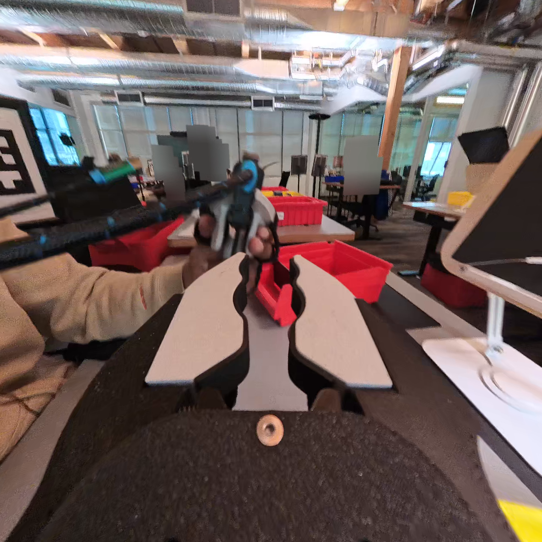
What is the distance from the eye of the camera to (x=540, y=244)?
28.6 centimetres

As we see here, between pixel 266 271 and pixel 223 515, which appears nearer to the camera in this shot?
pixel 223 515

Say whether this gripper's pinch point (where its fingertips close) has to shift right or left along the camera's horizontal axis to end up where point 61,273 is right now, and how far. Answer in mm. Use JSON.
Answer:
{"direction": "left", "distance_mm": 343}

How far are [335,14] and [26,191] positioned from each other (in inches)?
160.25

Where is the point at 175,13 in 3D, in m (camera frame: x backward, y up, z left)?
(-2.667, 3.021, 1.117)

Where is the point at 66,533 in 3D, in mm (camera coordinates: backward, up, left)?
(-36, -42, 33)

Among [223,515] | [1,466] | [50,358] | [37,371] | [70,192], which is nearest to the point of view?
[223,515]

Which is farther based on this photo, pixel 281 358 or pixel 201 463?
pixel 281 358

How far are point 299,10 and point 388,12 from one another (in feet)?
3.967

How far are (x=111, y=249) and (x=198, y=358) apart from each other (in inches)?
39.43

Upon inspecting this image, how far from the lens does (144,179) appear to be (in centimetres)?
454.1

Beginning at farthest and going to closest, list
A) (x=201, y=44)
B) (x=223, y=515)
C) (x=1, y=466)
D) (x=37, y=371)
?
(x=201, y=44)
(x=37, y=371)
(x=1, y=466)
(x=223, y=515)

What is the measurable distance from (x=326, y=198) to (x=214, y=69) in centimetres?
341.6

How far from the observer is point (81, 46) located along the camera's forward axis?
4075 mm

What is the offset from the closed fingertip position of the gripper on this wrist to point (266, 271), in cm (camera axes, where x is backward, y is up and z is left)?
(-48.2, -0.9, 1.0)

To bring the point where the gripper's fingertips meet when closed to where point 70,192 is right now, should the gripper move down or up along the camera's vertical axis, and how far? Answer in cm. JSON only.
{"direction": "up", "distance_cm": 31.4}

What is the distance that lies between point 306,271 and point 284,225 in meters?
0.975

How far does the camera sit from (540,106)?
3447 millimetres

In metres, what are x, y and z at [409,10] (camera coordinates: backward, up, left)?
(-3.218, 3.689, -1.963)

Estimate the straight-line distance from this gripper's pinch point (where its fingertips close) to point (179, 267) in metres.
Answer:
0.264

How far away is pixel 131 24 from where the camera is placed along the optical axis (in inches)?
110.55

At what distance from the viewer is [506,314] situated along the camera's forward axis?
1763mm

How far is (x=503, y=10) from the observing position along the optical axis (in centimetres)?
305.2

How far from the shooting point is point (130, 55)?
13.439 ft

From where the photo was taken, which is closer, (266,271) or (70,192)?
(266,271)

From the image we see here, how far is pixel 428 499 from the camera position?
0.041 metres

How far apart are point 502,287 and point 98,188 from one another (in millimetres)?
1400
